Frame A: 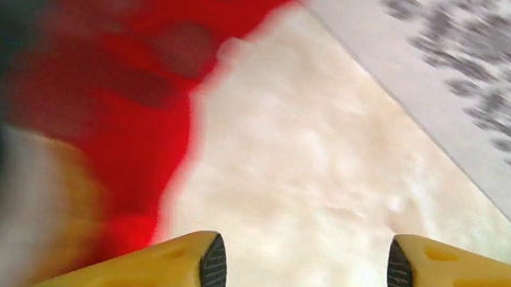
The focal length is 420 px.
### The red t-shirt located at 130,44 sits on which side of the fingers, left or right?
left

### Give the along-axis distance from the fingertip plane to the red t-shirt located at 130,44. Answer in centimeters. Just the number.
2.8

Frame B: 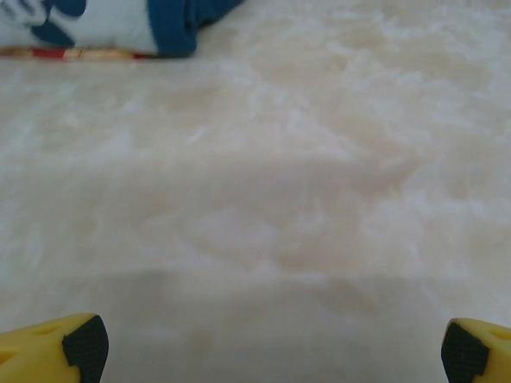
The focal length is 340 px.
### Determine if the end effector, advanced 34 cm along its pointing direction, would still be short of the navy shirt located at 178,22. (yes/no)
no

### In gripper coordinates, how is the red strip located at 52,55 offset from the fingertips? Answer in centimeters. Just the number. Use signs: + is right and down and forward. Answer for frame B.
-17.8, -6.6, 22.7

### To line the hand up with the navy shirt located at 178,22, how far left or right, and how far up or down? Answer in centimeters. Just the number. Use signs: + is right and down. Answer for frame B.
-6.7, -8.7

